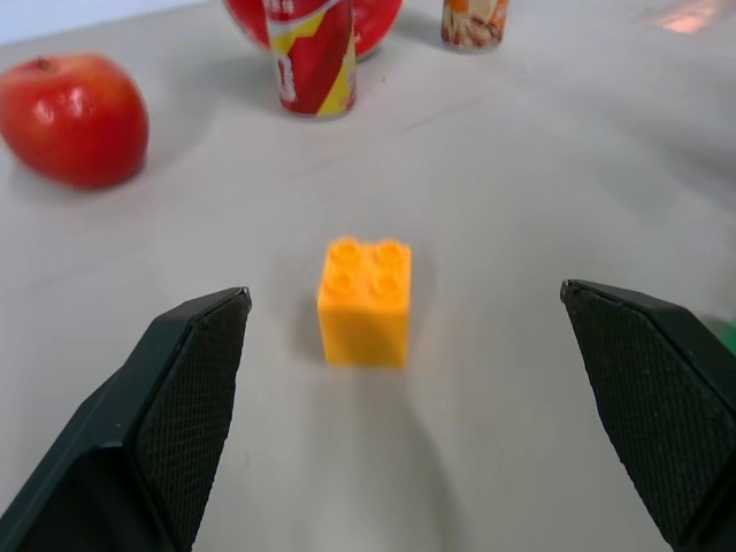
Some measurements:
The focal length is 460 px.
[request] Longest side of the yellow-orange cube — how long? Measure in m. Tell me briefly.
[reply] Estimated 0.046 m.
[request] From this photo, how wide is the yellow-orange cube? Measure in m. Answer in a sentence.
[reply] My estimate is 0.030 m.
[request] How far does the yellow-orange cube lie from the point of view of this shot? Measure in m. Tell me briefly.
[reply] 0.151 m.
